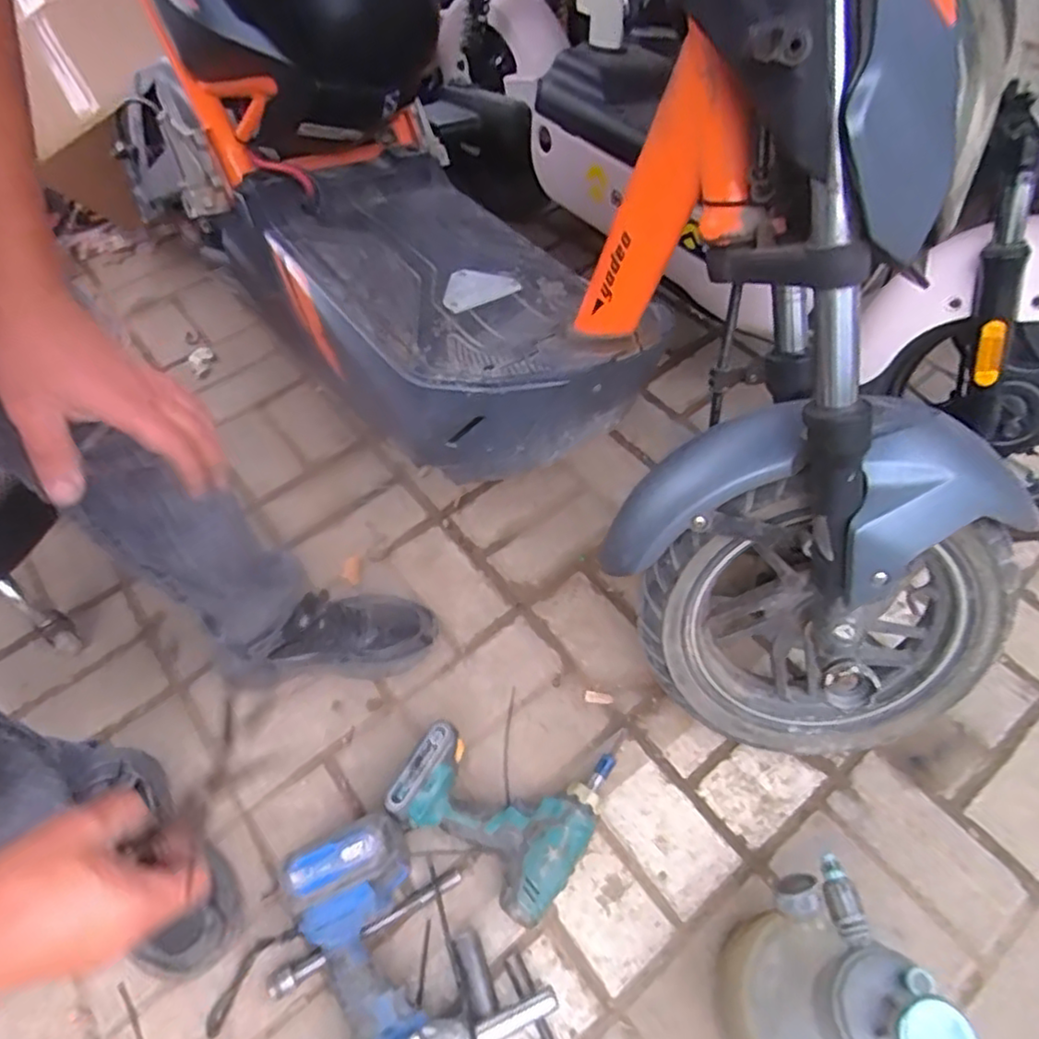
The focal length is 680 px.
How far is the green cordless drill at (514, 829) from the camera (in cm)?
74.4
